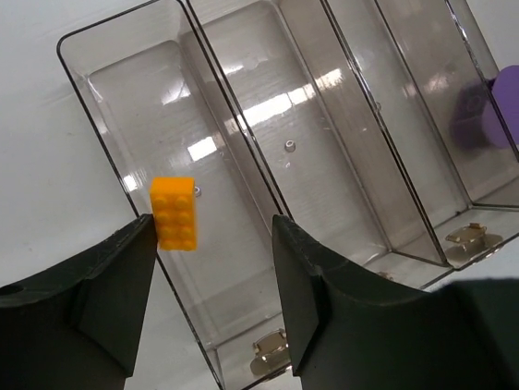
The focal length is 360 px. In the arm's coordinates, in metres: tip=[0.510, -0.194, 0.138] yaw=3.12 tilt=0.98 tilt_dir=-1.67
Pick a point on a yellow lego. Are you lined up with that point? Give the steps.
Yellow lego: at (171, 193)
Where the gripper would land if it went straight down: (198, 218)
Error right in the picture ≈ -0.017 m
Error up in the picture ≈ 0.012 m
Picture right, in the arm's axes = (cos(yaw), sin(yaw)) = (cos(3.12), sin(3.12)) = (-1.000, 0.022)
Picture up, in the arm's axes = (-sin(yaw), cos(yaw)) = (-0.022, -1.000)
Move = error right · picture right + error up · picture up = -0.017 · (-1.000, 0.022) + 0.012 · (-0.022, -1.000) = (0.017, -0.012) m
Target = tip + move = (0.510, -0.194) + (0.017, -0.012) = (0.527, -0.206) m
Distance to move = √(0.017² + (-0.012)²) = 0.021 m
Lined up (within 0.02 m)? 0.021 ≥ 0.02, so no
